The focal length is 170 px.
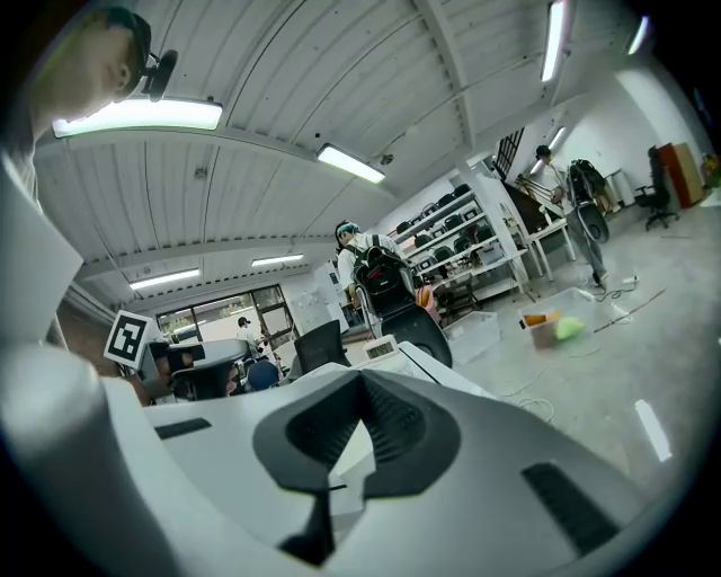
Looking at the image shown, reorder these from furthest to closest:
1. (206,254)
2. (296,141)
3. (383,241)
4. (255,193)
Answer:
1. (206,254)
2. (255,193)
3. (296,141)
4. (383,241)

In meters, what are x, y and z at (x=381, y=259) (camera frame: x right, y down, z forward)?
(0.124, -0.145, 0.972)

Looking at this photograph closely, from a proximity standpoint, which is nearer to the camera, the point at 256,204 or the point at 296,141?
the point at 296,141

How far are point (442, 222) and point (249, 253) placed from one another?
4022 millimetres

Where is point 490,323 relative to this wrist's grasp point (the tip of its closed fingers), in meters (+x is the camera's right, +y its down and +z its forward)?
(1.348, 0.350, 1.362)

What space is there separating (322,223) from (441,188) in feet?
17.81

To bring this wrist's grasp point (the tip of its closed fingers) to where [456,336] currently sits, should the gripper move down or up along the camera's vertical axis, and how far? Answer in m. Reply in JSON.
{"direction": "down", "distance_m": 0.543}

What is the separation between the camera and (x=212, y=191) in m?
1.49

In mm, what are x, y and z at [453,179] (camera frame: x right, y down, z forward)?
(4000, -4495, 6049)

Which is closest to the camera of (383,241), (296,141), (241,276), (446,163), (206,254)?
(383,241)

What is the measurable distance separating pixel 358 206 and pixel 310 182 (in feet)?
4.76

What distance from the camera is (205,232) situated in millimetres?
2018

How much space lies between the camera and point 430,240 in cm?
304.3

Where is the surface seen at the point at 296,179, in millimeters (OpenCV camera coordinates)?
(-872, -1454, 2053)

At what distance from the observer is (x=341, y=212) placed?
3.40 meters

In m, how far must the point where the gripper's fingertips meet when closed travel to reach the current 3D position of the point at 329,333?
1.43

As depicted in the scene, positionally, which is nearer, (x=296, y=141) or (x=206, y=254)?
(x=296, y=141)

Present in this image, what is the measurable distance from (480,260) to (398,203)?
2108mm

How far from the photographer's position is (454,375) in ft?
1.13

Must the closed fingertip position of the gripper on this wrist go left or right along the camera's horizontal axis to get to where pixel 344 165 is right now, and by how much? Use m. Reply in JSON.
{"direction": "left", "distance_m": 0.177}

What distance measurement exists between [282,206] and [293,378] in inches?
96.47

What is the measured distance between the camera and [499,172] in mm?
5272

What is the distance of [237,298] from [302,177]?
3.82m

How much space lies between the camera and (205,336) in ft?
10.94

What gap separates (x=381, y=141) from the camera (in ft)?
6.43

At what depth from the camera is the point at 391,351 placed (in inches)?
25.07

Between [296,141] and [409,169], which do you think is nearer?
[296,141]
